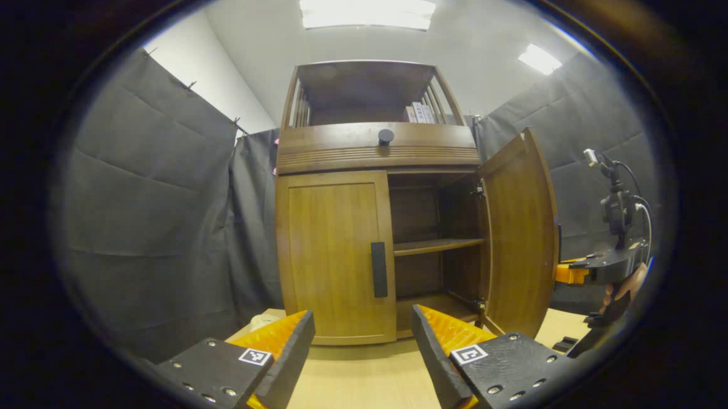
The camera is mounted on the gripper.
<question>Camera distance of the wooden shoe cabinet at (375, 148)? Reply in plain English.</question>
<answer>In this image, the depth of the wooden shoe cabinet at (375, 148) is roughly 52.2cm.</answer>
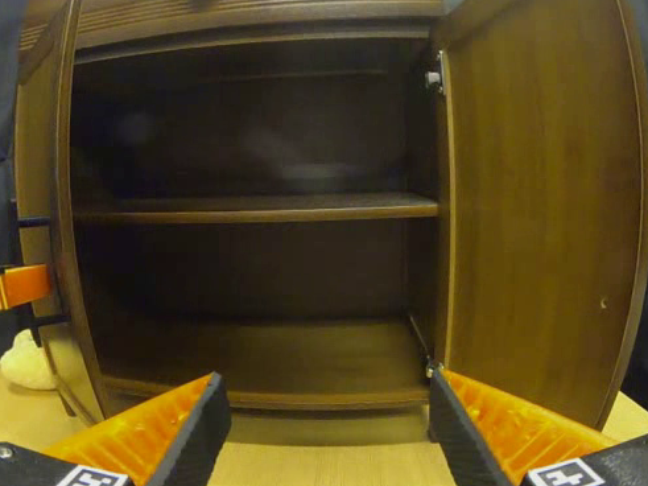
<question>Camera distance of the surface at (168, 68)? Reply in plain English.</question>
<answer>In this image, the depth of the surface at (168, 68) is roughly 52.0cm.</answer>
